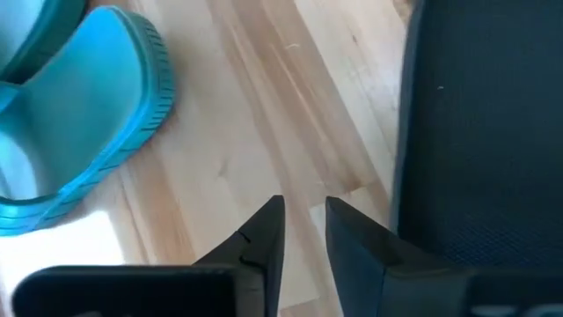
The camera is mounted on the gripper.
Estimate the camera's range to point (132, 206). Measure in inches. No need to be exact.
8
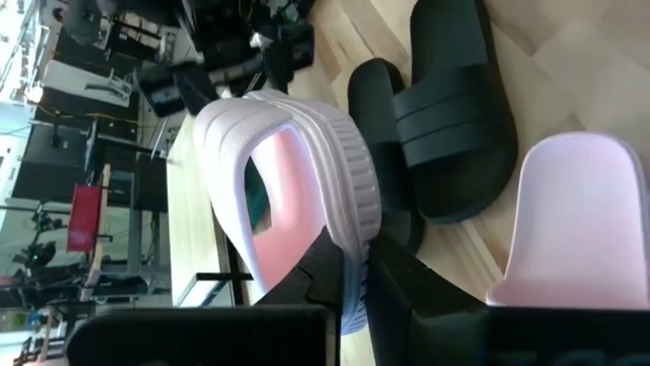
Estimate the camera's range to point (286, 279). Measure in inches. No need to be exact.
3
